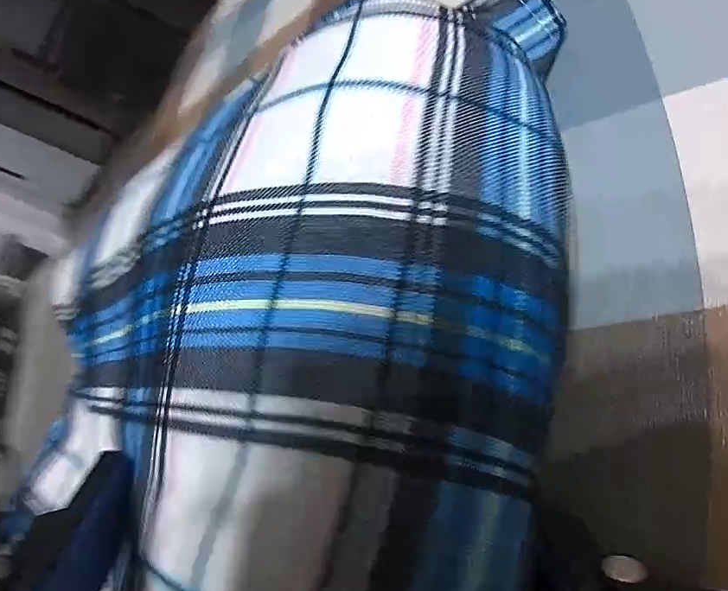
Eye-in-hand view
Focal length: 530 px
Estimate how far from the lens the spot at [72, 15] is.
Maybe 139.9 centimetres.

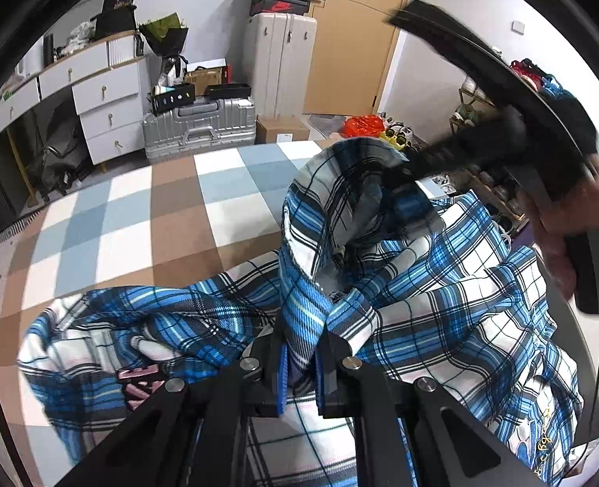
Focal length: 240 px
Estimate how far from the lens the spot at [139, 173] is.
Maybe 20.5 centimetres.

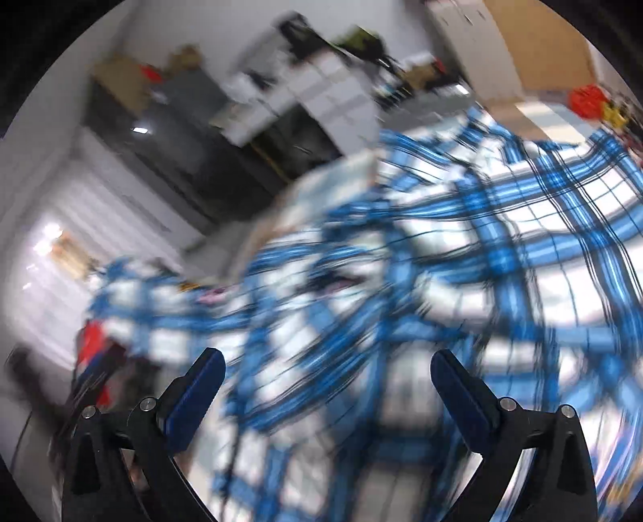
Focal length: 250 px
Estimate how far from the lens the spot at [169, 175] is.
Maybe 170.1 centimetres.

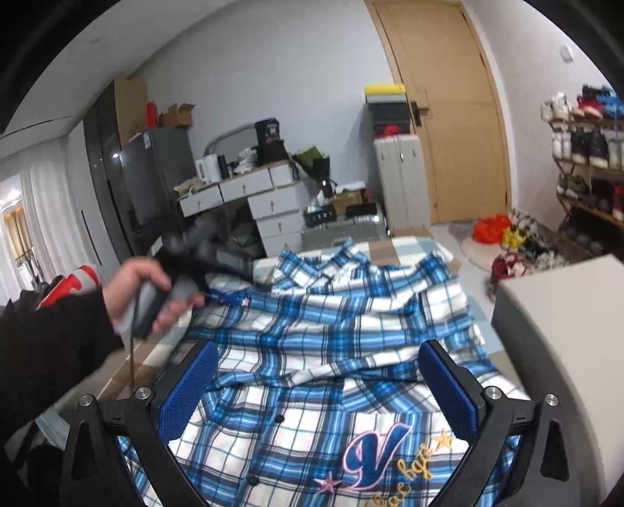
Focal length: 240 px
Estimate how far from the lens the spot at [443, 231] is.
Maybe 166.9 centimetres.

